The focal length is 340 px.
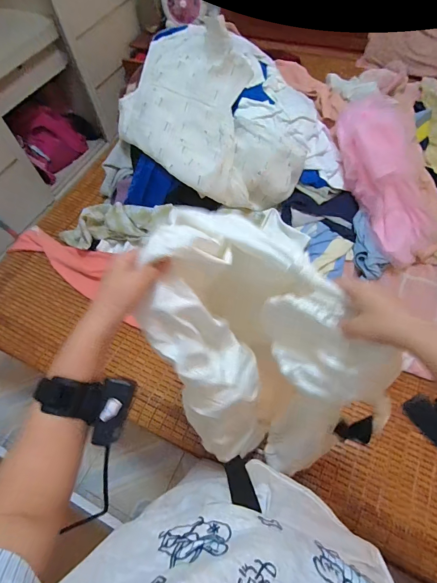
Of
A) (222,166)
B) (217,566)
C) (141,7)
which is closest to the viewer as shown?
(217,566)

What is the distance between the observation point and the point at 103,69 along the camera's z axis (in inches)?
79.86

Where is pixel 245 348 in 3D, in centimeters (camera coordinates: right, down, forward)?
(4.6, 9.6, 57.5)

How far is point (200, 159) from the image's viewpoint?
38.43 inches

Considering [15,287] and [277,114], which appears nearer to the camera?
[277,114]

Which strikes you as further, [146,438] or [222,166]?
[146,438]

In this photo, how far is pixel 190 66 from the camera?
98.8 centimetres

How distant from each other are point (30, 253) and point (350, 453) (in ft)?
3.869

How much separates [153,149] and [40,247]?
1.833 ft

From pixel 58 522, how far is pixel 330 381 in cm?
35.6

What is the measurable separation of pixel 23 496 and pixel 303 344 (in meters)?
0.381

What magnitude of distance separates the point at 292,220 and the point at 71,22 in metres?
1.688

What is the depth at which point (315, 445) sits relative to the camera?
61.5cm

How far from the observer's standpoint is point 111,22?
1941mm

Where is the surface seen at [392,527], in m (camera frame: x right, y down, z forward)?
(0.369, 0.499, 0.715)

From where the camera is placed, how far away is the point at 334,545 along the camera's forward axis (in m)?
0.397

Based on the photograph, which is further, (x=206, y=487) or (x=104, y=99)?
(x=104, y=99)

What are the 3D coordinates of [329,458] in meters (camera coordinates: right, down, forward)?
(0.256, 0.382, 0.777)

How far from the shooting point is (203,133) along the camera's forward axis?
975 millimetres

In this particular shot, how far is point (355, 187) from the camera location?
0.979 m

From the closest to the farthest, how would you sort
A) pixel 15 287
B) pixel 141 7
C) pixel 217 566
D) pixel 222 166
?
pixel 217 566
pixel 222 166
pixel 15 287
pixel 141 7

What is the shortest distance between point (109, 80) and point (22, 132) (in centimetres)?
62.3

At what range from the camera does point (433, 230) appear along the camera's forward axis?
996 mm
